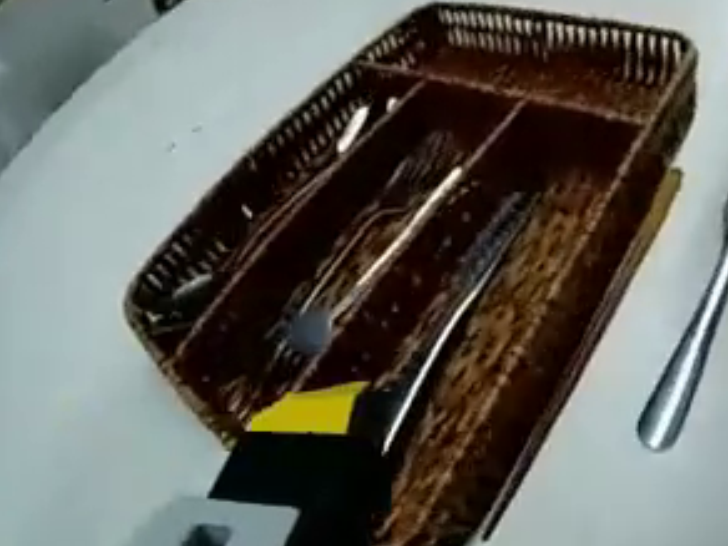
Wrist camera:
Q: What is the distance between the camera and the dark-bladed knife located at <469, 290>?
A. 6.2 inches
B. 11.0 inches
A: B. 11.0 inches
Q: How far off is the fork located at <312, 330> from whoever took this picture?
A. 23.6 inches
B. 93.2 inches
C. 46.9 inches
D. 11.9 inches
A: D. 11.9 inches
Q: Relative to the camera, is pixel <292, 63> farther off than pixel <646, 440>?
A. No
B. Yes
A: B. Yes
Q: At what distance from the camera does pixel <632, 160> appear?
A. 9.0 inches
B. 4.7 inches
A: A. 9.0 inches
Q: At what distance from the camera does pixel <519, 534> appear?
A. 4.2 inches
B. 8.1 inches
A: B. 8.1 inches
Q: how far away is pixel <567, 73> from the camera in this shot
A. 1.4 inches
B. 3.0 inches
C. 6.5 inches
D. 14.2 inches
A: D. 14.2 inches
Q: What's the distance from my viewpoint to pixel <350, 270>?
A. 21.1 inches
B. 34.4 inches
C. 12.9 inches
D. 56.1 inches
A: C. 12.9 inches
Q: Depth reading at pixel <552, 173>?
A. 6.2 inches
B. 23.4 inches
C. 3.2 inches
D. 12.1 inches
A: D. 12.1 inches
